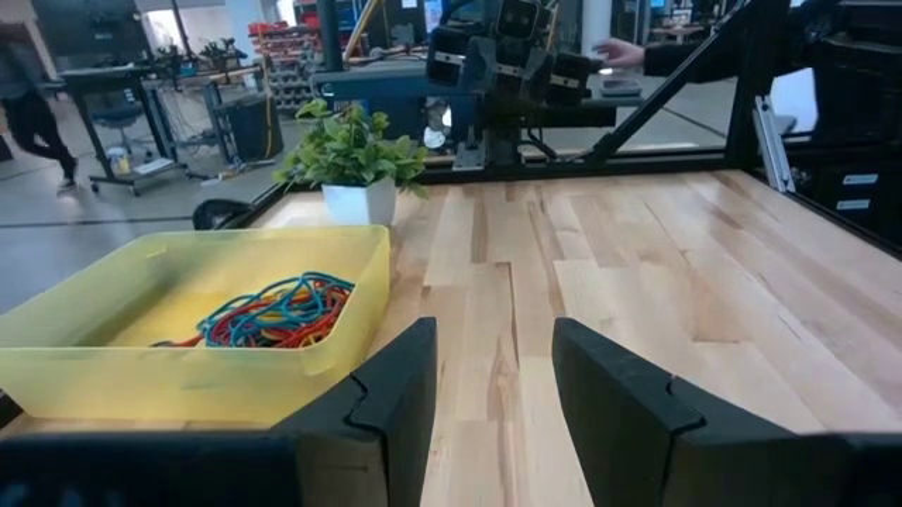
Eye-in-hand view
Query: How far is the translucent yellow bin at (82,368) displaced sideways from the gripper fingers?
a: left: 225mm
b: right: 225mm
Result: a
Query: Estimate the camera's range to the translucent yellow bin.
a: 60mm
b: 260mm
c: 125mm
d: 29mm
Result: b
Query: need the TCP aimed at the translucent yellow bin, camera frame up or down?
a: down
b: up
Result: a
